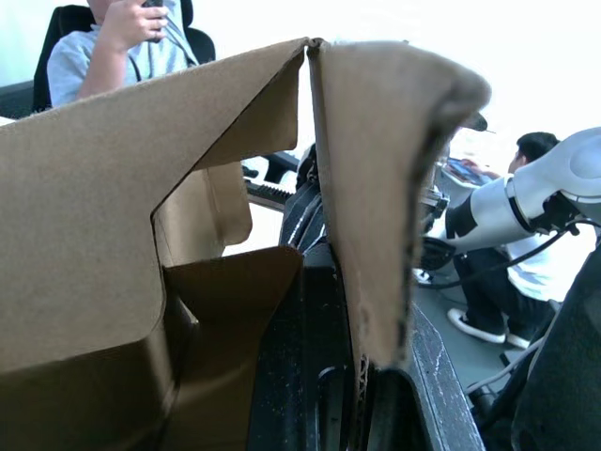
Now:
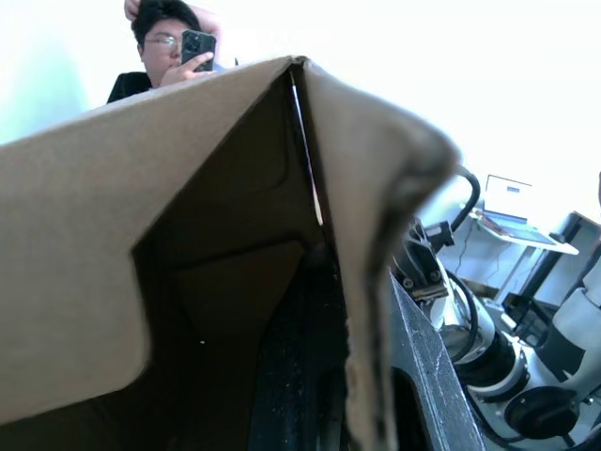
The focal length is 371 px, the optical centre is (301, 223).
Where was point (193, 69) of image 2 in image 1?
[142, 4]
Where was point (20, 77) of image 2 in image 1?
out of view
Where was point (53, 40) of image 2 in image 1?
out of view
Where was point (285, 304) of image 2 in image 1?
on the gripper
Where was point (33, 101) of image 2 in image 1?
out of view
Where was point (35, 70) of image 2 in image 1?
out of view
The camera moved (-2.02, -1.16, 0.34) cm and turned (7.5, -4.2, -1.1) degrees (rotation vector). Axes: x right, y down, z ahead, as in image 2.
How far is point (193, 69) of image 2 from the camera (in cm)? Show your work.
Match in image 1: (142, 4)
Lens distortion: small
Without the rotation = (142, 4) rotated by (-7.5, 4.2, 1.1) degrees = (186, 67)
Disparity in x = 186 - 193 = -7 px, too small to triangulate
Depth ≈ 82.8 cm
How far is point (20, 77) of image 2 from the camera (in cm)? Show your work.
Match in image 1: out of view, so can't triangulate
Depth ≈ 81.2 cm
